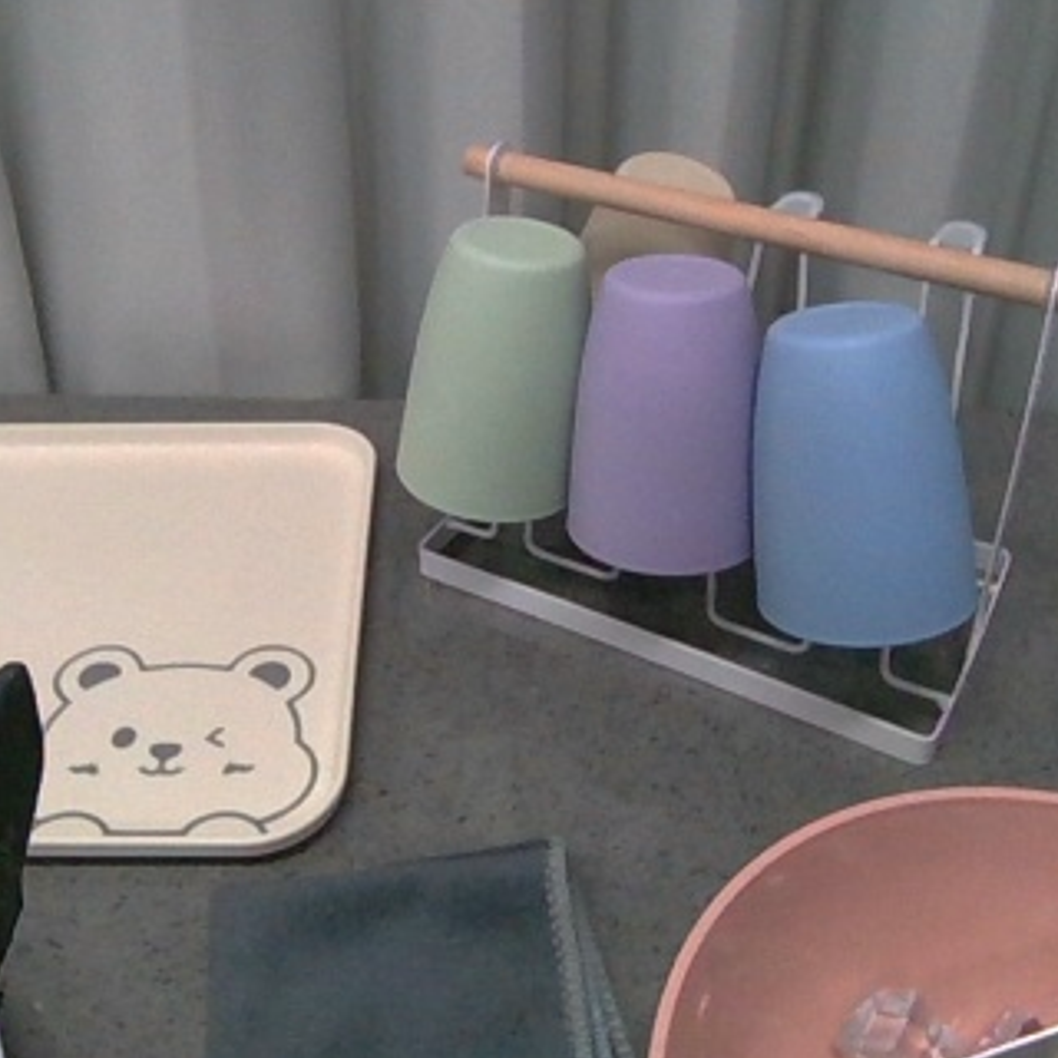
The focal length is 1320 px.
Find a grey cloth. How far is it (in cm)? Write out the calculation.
Location: (398, 1033)
Edges: (206, 1010), (616, 1010)
Apparent size = 616 − 206 = 410 px
Physical size ≈ 12.4 cm
Depth = focal length × physical size / apparent size = 1320 × 12.4 / 410 = 39.9 cm
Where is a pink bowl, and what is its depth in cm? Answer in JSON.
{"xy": [943, 986], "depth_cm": 36.3}
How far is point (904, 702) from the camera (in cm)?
50.5
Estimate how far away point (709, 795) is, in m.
0.478
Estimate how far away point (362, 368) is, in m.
0.748
